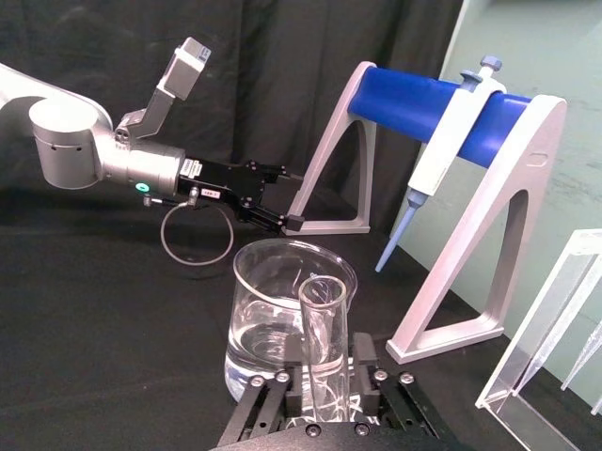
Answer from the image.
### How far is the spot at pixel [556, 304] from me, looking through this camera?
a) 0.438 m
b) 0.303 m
b) 0.303 m

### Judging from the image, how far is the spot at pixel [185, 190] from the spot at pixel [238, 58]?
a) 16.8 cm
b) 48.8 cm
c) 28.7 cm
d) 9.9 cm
b) 48.8 cm

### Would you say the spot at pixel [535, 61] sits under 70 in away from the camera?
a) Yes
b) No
a) Yes

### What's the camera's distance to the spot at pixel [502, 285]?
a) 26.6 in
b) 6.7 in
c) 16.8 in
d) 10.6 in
c) 16.8 in

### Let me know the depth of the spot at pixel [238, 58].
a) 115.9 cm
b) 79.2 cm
b) 79.2 cm

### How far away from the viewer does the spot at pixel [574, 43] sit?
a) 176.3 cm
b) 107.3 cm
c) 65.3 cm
c) 65.3 cm

